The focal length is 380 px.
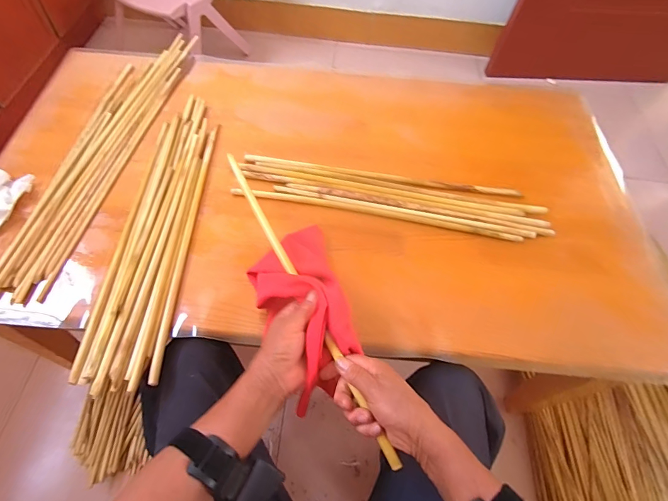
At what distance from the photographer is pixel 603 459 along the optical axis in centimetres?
80.3

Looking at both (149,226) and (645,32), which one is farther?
(645,32)

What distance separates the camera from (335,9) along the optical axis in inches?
57.44

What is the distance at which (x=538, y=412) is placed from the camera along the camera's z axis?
0.849 m

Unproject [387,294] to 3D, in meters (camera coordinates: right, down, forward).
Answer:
(0.074, 0.063, 0.545)

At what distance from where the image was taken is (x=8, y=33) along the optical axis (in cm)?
103.3

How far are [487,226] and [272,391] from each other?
0.415 meters

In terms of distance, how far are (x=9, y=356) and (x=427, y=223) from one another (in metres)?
0.971

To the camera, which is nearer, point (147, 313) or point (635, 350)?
point (147, 313)

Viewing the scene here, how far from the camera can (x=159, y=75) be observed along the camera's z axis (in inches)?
28.01

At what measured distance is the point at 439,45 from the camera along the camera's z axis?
1.492 m

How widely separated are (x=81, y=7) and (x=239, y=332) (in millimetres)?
1373

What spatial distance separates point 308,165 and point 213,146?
16.8 cm

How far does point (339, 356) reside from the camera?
42.3 centimetres

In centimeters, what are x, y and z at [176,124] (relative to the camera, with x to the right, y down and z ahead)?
(-27.8, -22.0, 64.5)

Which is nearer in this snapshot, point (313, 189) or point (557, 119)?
point (313, 189)

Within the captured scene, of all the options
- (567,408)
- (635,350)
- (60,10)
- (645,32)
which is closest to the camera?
(635,350)

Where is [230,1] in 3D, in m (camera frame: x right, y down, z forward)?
(-0.385, -0.915, 1.365)

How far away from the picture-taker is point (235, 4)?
1372 millimetres

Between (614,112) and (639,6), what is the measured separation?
332 millimetres

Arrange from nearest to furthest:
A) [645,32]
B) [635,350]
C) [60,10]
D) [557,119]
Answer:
[635,350], [557,119], [60,10], [645,32]

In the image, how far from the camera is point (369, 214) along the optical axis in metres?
0.599

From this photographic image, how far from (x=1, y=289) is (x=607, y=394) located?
1133 mm
